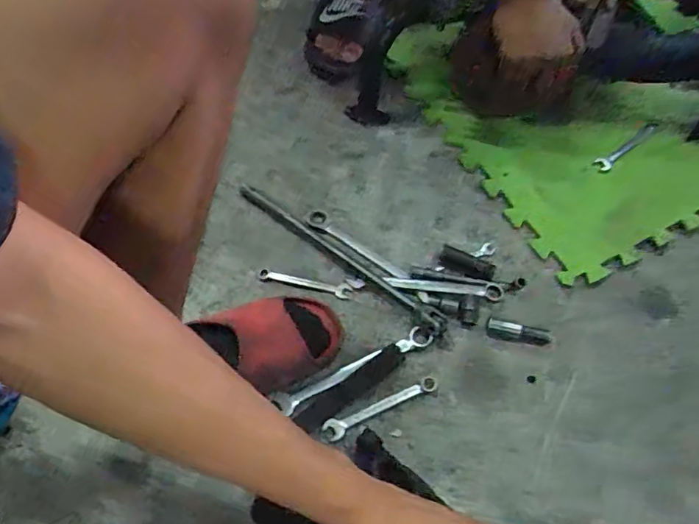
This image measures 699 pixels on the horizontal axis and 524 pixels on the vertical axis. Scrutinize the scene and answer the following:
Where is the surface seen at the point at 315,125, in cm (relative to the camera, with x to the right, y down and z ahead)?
(-5.5, -22.0, 86.7)

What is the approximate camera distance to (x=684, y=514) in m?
0.57

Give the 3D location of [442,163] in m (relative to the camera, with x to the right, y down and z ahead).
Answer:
(0.145, -0.153, 0.838)

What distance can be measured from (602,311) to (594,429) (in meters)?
0.16

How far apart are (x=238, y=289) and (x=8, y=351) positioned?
466 millimetres

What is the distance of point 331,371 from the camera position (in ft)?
2.20

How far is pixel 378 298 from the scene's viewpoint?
0.71 m

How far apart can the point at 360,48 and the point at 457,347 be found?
51.7 cm

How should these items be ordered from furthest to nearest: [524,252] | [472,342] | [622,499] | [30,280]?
[524,252], [472,342], [622,499], [30,280]

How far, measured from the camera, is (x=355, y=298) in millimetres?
714

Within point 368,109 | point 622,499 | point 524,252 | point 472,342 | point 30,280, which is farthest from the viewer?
point 368,109

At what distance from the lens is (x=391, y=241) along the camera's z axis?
0.76 meters

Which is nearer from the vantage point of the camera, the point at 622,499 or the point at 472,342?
the point at 622,499

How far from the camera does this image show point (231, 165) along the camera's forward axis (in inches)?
32.70

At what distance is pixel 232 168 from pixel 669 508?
2.321 ft

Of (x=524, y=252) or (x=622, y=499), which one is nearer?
(x=622, y=499)

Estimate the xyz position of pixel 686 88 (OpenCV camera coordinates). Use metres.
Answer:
(0.549, -0.282, 0.875)

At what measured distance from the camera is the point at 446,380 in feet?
2.17

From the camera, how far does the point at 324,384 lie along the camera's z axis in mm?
660

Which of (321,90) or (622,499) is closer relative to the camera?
(622,499)

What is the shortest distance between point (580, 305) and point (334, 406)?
1.130ft

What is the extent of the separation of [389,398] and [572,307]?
0.27m

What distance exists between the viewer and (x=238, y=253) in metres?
0.73
